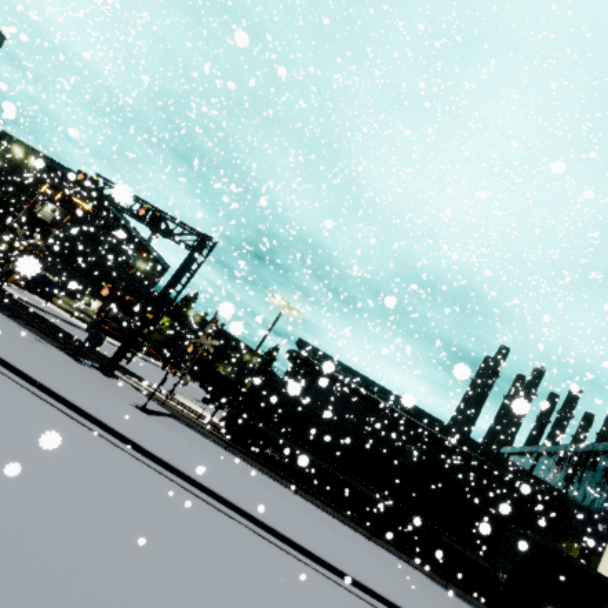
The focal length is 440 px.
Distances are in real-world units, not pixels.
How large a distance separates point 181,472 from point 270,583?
4725mm

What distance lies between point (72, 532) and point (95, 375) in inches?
611

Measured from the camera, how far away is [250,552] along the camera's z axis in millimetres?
9724

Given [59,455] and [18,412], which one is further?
[18,412]

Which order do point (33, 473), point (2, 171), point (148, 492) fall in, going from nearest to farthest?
point (33, 473) → point (148, 492) → point (2, 171)

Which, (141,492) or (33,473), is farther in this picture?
(141,492)

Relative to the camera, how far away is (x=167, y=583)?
642 cm

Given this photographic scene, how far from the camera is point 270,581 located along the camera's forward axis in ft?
28.4

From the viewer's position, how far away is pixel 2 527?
570 cm

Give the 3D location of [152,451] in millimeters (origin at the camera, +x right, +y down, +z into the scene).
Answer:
(-4149, 4218, 12540)

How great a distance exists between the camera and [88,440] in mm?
11408

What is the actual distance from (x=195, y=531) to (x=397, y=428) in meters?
36.9

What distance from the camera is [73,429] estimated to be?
38.2ft

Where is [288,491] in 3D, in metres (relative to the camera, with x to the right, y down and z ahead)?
(-0.66, 9.25, 20.89)

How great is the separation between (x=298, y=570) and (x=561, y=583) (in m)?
9.56

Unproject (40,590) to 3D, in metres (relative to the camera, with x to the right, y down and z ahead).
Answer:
(-2.83, 3.15, 4.88)

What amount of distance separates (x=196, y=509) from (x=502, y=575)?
11.2 m

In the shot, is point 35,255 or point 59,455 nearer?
point 59,455

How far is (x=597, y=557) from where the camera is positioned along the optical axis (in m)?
29.4

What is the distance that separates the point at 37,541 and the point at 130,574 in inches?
49.6

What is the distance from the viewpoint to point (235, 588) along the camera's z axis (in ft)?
24.5

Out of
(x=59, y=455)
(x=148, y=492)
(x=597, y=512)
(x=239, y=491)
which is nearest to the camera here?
(x=59, y=455)

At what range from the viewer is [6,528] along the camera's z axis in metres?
5.71
